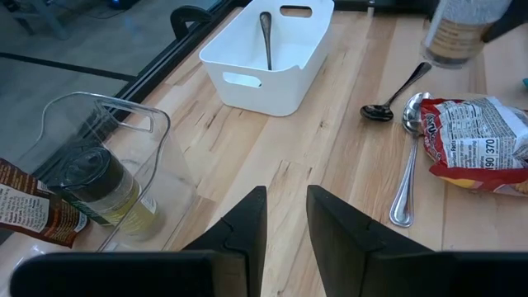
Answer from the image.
Would it be a mistake to describe the dark-lidded jar @ (100, 181) as being to the left of the silver spoon @ (265, 15) in this photo?

no

Sweeping the dark-lidded jar @ (100, 181) closer to the silver spoon @ (265, 15): fingers go on which side of the dark-lidded jar @ (100, 181), left or right, in the camera view?

left

After exchanging the positions of the dark-lidded jar @ (100, 181) and the silver spoon @ (265, 15), would the camera see the silver spoon @ (265, 15) as the more distant of the two?

no

Would the silver spoon @ (265, 15) need a longer hook than the dark-lidded jar @ (100, 181) to pull it in to the camera?

yes

If you swept your eyes up from the bottom edge of the picture, which of the silver spoon @ (265, 15) or the dark-lidded jar @ (100, 181) would you come to first?

the dark-lidded jar

